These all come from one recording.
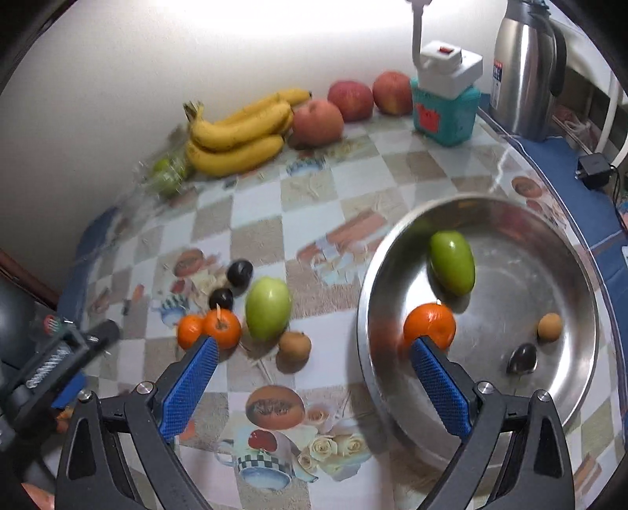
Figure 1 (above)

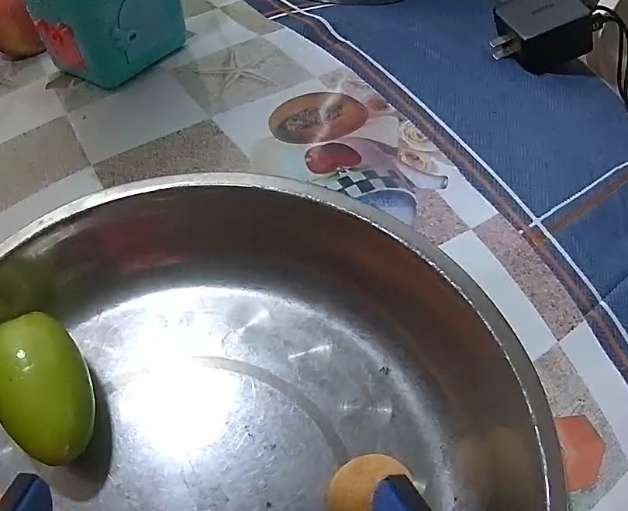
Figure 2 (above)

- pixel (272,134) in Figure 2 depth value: 9.1 inches
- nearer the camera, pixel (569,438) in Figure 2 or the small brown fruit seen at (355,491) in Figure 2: the small brown fruit seen at (355,491) in Figure 2
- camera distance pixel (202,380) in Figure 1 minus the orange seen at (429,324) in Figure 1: -2.1 inches
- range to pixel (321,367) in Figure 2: 6.5 inches
